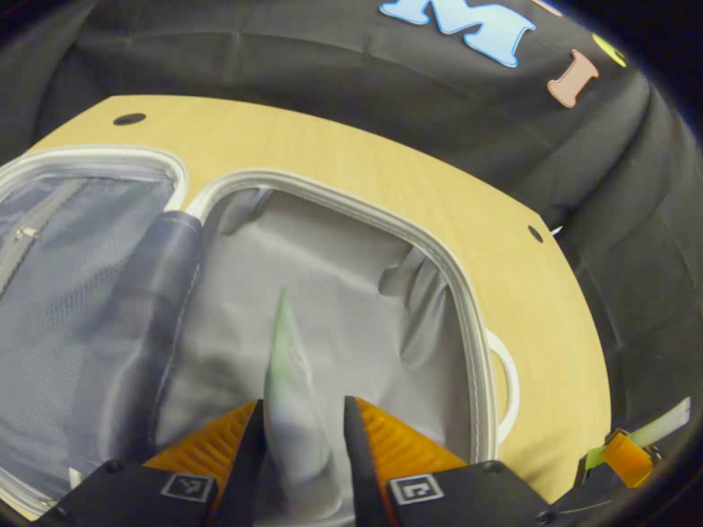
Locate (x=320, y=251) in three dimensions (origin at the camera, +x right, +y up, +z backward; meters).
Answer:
(-0.029, 0.013, -0.279)

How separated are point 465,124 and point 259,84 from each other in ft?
2.032

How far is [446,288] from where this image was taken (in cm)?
27.6

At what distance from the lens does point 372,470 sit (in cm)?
7.0

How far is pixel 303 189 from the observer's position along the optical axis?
0.817ft

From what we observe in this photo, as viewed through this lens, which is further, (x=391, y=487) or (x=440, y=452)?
(x=440, y=452)

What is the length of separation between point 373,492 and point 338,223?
0.247 m

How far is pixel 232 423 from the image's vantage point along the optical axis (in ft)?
0.321

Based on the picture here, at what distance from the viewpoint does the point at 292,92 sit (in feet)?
2.191

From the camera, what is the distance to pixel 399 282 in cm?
29.1

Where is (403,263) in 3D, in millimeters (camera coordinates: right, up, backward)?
(53, 1, -290)

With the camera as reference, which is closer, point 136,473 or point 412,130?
point 136,473

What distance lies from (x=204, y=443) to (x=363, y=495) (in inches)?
2.48

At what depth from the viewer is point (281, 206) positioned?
259 mm

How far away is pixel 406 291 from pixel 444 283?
4.1cm

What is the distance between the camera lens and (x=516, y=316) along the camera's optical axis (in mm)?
409

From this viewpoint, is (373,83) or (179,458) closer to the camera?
(179,458)
